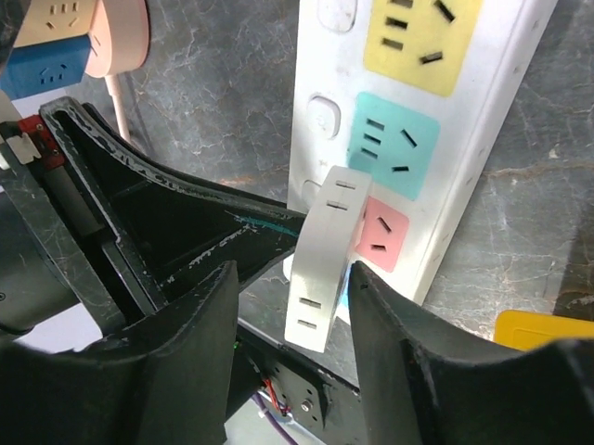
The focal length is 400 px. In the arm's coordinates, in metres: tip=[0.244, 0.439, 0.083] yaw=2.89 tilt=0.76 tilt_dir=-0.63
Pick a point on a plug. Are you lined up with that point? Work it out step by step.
Plug: pixel (44, 69)
Where the gripper would land if it went straight down: (357, 220)
Error right in the image: about -0.236 m
Error up in the image: about 0.028 m
Image right, in the arm's axes = (cos(yaw), sin(yaw)) = (cos(2.89), sin(2.89)) = (-0.969, 0.249)
Image up, in the arm's axes = (-sin(yaw), cos(yaw)) = (-0.249, -0.969)
Move = error right * image right + error up * image up = -0.236 * (-0.969, 0.249) + 0.028 * (-0.249, -0.969) = (0.222, -0.086) m
New position = tip + move = (0.244, 0.439) + (0.222, -0.086) = (0.466, 0.353) m
Length of the move = sqrt(0.222^2 + (-0.086)^2) = 0.238 m
Lined up (within 0.02 m)? 0.238 >= 0.02, so no
